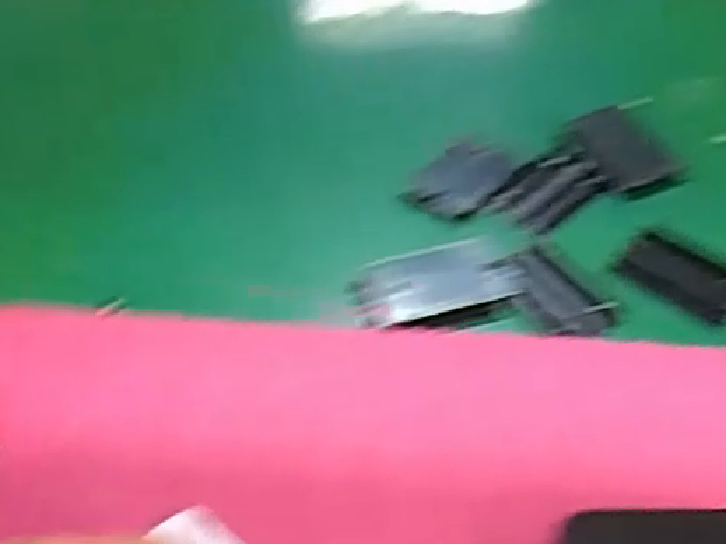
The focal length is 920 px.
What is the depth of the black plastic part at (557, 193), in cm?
44.1
